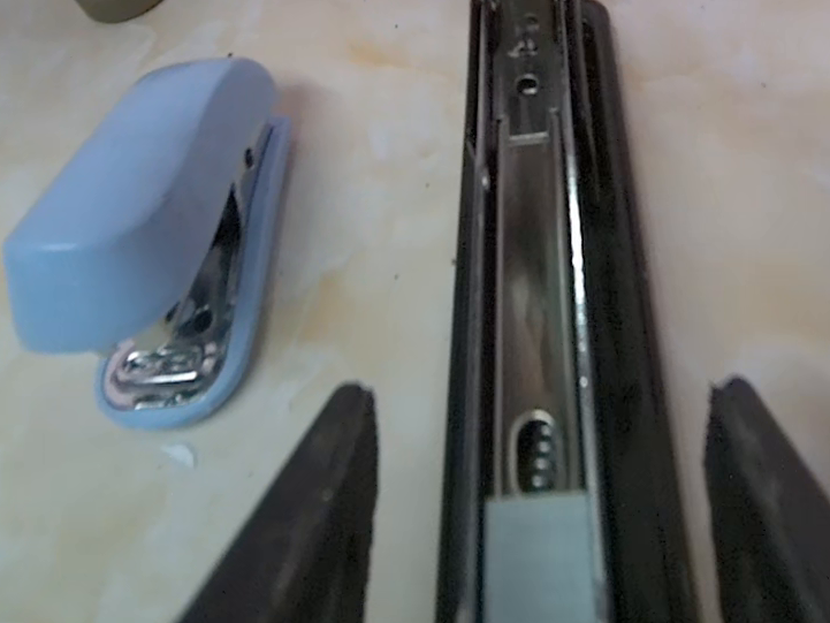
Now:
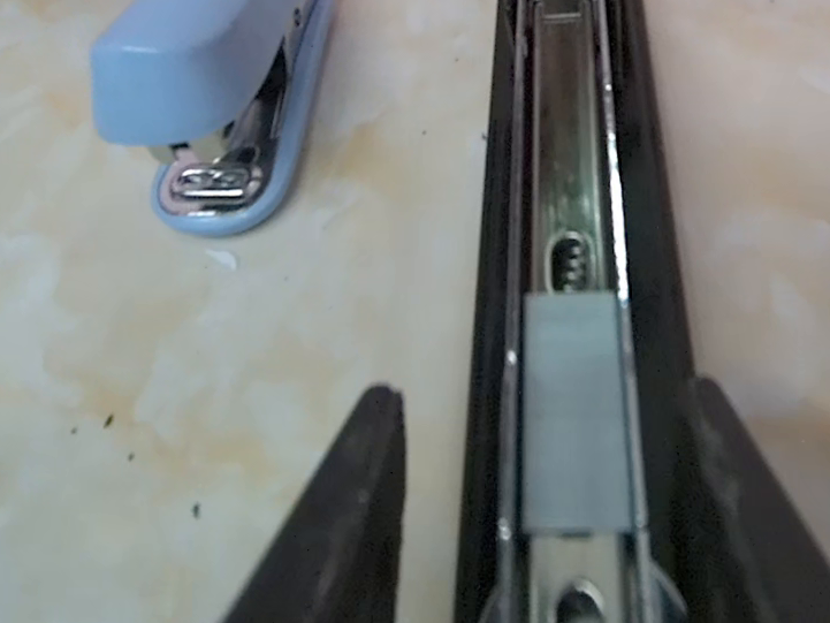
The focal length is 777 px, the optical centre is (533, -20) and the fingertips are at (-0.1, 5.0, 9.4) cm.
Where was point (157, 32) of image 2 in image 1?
[78, 222]
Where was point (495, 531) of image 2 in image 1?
out of view
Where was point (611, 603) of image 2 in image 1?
out of view
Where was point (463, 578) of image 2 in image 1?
out of view
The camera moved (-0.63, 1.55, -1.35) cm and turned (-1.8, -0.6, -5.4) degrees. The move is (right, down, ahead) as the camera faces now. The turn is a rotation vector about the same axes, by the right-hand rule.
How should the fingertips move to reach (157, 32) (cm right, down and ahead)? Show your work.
Match in image 1: (78, 222)
Lens distortion: small, but non-square pixels can throw off triangulation
Depth ≈ 13.2 cm
Right of the camera = (x - centre x) * depth / focal length = (157 - 533) * 13.2 / 777 = -6.4 cm
Down from the camera = (y - centre y) * depth / focal length = (32 - (-20)) * 13.2 / 777 = 0.9 cm
From the fingertips = (right, down, depth) - fingertips = (-6.4, 0.9, 13.2) - (-0.1, 5.0, 9.4) = (-6.3, -4.1, 3.8) cm
Would the fingertips close on that exact spot? no
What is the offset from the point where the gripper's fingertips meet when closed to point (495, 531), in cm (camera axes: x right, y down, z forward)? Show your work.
Match in image 1: out of view, so can't triangulate
Depth ≈ 8.2 cm
Right of the camera ≈ -0.4 cm
Down from the camera ≈ 5.5 cm
From the fingertips = (right, down, depth) - fingertips = (-0.4, 5.5, 8.2) - (-0.1, 5.0, 9.4) = (-0.3, 0.5, -1.2) cm
Would the fingertips close on that exact spot? yes
